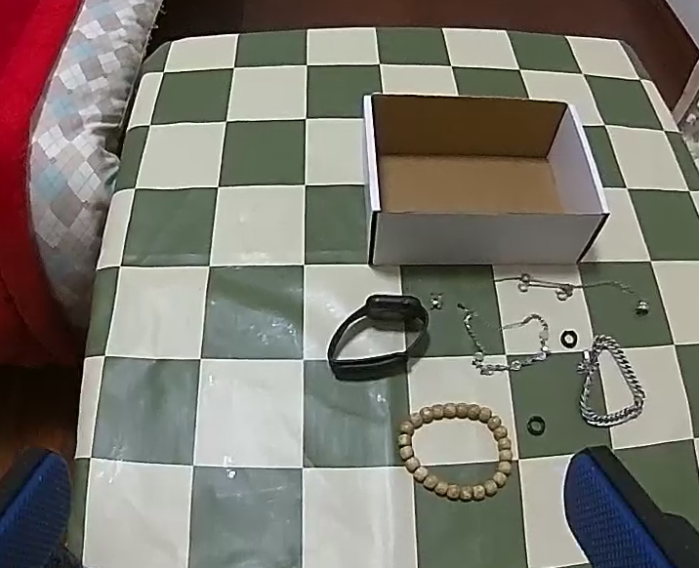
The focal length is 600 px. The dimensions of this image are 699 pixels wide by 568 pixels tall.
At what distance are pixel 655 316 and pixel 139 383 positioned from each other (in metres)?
0.417

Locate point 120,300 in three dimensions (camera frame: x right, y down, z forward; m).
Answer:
(-0.181, 0.013, 0.452)

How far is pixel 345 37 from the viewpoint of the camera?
61.5 centimetres

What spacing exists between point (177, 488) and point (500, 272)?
0.972 ft

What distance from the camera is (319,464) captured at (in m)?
0.396

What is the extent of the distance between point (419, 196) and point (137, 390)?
11.01 inches

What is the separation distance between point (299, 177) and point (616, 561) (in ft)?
1.506

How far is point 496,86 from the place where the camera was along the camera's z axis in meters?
0.584

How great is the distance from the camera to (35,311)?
578mm

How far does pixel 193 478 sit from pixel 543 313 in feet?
0.952

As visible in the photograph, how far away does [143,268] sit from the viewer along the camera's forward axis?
1.532 ft

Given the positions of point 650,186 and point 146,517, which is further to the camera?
point 650,186

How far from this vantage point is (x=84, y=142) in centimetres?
53.0

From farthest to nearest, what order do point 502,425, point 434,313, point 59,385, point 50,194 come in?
point 59,385 → point 50,194 → point 434,313 → point 502,425

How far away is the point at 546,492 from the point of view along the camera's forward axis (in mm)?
388

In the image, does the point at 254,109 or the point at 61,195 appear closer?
the point at 61,195

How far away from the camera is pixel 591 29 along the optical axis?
1.362 meters

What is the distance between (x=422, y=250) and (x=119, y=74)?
40.6 cm

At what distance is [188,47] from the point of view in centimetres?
60.5

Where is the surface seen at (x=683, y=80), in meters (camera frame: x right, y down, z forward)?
(0.854, -0.508, 1.286)

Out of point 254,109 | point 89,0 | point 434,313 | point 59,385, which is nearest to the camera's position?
point 434,313

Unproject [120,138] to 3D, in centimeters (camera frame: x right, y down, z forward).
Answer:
(-24.2, -15.5, 59.0)

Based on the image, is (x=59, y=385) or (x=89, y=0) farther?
(x=59, y=385)
